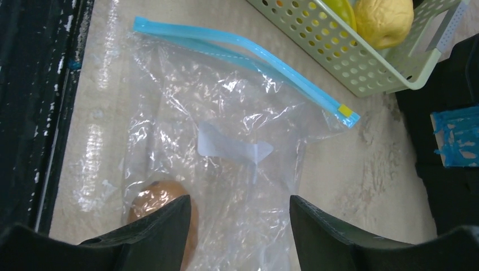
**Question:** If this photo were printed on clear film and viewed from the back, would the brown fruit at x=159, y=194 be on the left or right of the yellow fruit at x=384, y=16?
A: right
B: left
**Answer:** A

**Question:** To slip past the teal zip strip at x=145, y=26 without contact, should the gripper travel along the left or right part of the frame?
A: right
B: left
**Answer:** A

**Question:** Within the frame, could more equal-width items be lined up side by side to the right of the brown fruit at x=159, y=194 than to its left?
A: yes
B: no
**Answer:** A

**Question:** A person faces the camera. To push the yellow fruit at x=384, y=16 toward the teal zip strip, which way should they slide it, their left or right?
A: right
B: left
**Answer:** A

